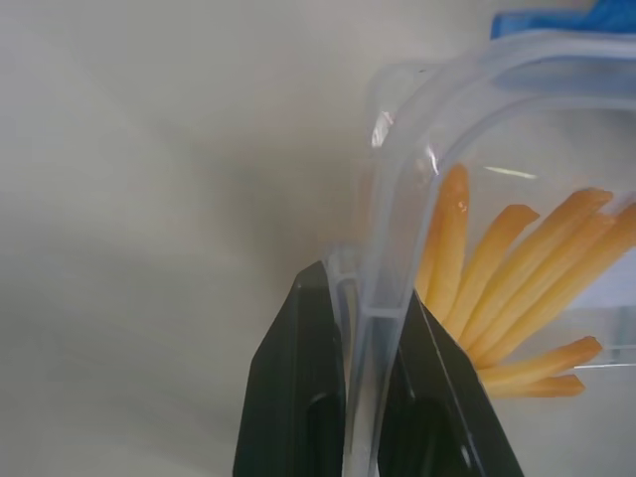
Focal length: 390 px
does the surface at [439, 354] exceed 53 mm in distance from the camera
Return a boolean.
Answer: True
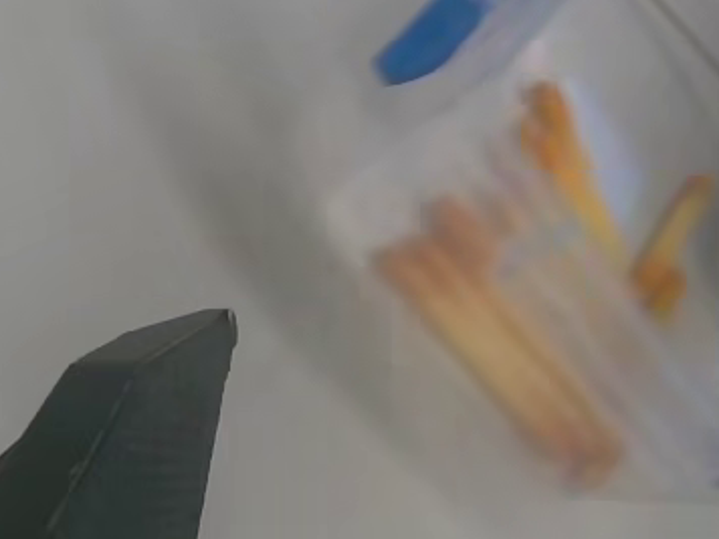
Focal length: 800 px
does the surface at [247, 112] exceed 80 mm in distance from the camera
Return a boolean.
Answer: True
